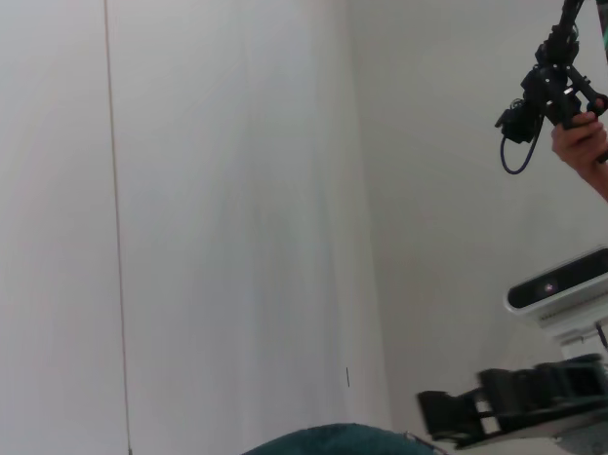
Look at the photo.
Which of pixel <381, 329> and pixel <160, 187> is at the greater distance from the camera? Use a full sentence.
=> Of the pair pixel <381, 329> and pixel <160, 187>, the one farther out is pixel <381, 329>.
Quick one: depth of pixel <402, 314>? Use a full sentence.
=> Pixel <402, 314> is at a depth of 5.3 ft.
Any idea how far pixel <411, 67> is from pixel <349, 24>? Use a full sentence.
=> The distance of pixel <411, 67> from pixel <349, 24> is about 0.8 ft.
Distance from pixel <160, 187> to pixel <502, 105>? Tell me briefly.
=> Straight-line distance, pixel <502, 105> to pixel <160, 187>: 3.9 ft.
Can you tell if pixel <502, 105> is more than 2 ft away from the camera?
=> yes
what is distance of pixel <506, 227> to the camera
Use a full sentence.
=> The camera sees pixel <506, 227> at a depth of 5.1 ft.
depth of pixel <349, 24>
Use a full sentence.
=> From the viewpoint of this photo, pixel <349, 24> is 5.8 ft away.
